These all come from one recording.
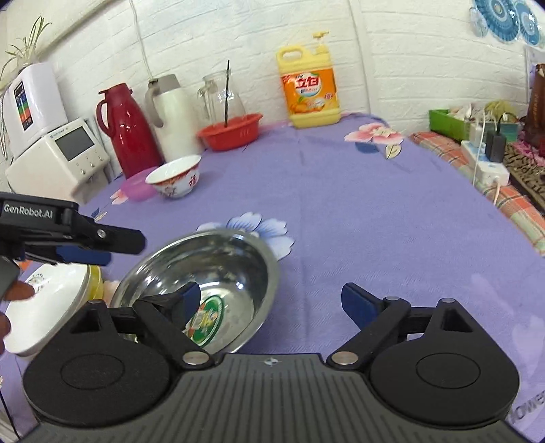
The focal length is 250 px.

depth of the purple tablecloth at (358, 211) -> Maybe 280 mm.
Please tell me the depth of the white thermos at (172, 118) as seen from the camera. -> It's roughly 614 mm from the lens.
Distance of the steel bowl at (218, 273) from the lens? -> 230 mm from the camera.
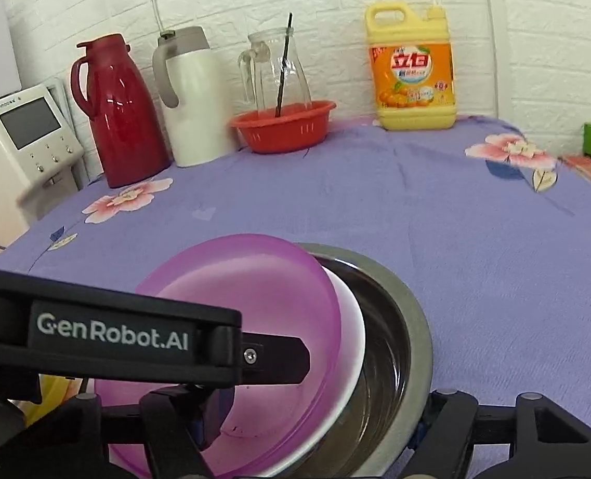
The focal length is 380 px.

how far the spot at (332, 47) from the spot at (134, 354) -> Approximately 757 mm.
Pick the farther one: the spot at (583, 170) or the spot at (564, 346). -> The spot at (583, 170), it's more distant.
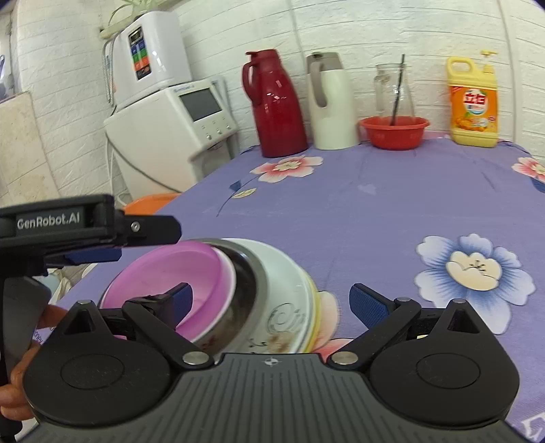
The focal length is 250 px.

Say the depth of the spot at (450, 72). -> Roughly 439 mm.
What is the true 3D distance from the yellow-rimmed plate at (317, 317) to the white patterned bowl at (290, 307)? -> approx 22 mm
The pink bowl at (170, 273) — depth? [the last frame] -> It's 185 mm away.
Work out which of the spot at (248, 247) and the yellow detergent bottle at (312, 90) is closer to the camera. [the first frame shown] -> The spot at (248, 247).
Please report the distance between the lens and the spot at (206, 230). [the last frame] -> Looks like 387 mm.
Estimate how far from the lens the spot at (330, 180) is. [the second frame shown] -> That's 472 mm.
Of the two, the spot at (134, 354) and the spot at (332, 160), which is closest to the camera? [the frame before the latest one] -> The spot at (134, 354) is closest.
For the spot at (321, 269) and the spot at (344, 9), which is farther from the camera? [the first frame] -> Looks like the spot at (344, 9).
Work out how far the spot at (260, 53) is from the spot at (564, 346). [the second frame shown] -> Looks like 598 mm.
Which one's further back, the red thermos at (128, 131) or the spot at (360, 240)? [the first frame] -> The red thermos at (128, 131), it's more distant.
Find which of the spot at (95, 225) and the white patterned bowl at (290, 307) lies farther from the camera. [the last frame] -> The white patterned bowl at (290, 307), by depth.
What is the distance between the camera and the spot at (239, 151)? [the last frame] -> Looks like 922 mm.
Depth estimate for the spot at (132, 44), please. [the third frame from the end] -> About 600 mm.
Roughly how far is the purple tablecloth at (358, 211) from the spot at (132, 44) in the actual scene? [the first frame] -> 882 mm
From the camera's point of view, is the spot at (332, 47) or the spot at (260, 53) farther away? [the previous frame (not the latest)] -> That's the spot at (332, 47).
